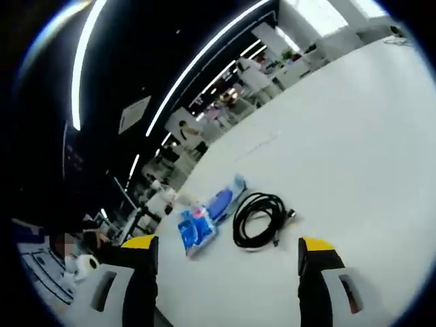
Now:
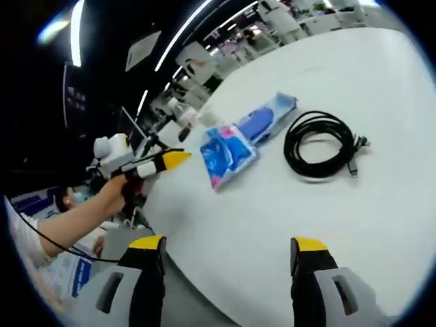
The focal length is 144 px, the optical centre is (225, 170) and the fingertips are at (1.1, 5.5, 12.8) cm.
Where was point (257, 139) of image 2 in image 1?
[217, 219]
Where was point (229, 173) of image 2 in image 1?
[195, 247]
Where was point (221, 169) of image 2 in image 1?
[190, 243]
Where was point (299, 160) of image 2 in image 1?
[242, 236]
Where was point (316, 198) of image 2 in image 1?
[252, 263]
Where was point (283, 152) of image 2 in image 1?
[233, 230]
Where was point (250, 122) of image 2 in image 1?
[216, 202]
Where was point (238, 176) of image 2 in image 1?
[203, 249]
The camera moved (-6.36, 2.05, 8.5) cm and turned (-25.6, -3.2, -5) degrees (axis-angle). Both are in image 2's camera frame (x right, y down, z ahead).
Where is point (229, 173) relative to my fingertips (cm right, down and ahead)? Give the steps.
Same point in image 1: (195, 247)
Lens distortion: too large to triangulate
Estimated depth ≈ 24.5 cm
Right of the camera = (x - centre x) * depth / focal length = (229 - 225) * 24.5 / 144 = 0.7 cm
Down from the camera = (y - centre y) * depth / focal length = (173 - 170) * 24.5 / 144 = 0.5 cm
Offset = (right, down, depth) - fingertips = (0.7, 0.5, 24.5) - (1.1, 5.5, 12.8) = (-0.4, -5.0, 11.7) cm
If I closed now, would that point be between the fingertips? no
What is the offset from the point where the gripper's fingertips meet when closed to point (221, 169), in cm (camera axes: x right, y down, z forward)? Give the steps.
Same point in image 1: (190, 243)
Lens distortion: too large to triangulate
Estimated depth ≈ 27.5 cm
Right of the camera ≈ -0.8 cm
Down from the camera ≈ 0.0 cm
Offset = (right, down, depth) - fingertips = (-0.8, 0.0, 27.5) - (1.1, 5.5, 12.8) = (-1.9, -5.5, 14.7) cm
If I closed now, would that point be between the fingertips? no
